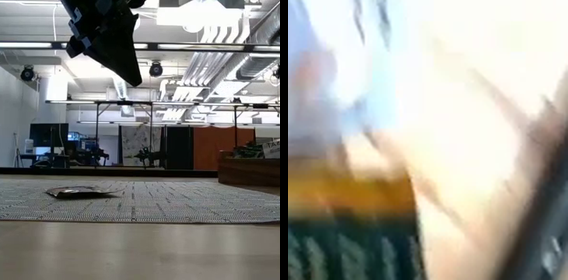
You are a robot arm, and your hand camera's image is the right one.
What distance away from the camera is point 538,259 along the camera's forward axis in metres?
0.29

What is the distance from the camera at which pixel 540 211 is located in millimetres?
309

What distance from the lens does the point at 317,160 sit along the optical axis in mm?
188

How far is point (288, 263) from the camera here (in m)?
0.18

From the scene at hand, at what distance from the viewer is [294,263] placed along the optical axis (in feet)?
0.58

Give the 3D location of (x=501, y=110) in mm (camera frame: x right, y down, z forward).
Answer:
(33, -13, 321)

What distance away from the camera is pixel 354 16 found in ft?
0.60

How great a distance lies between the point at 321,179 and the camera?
7.29 inches

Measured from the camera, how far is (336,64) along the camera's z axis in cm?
18.1

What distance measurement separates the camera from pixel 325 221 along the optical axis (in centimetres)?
18.4
